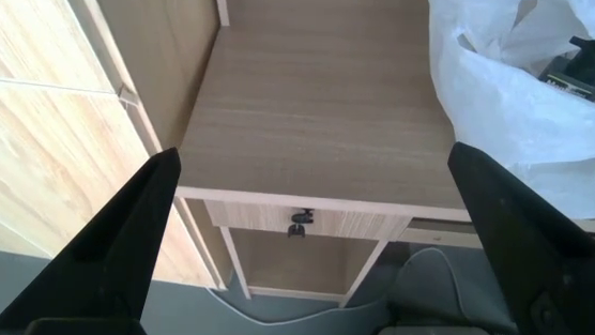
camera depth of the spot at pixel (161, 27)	42.7 cm.
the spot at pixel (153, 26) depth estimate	40.5 cm.
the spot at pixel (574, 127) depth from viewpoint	34.0 cm.
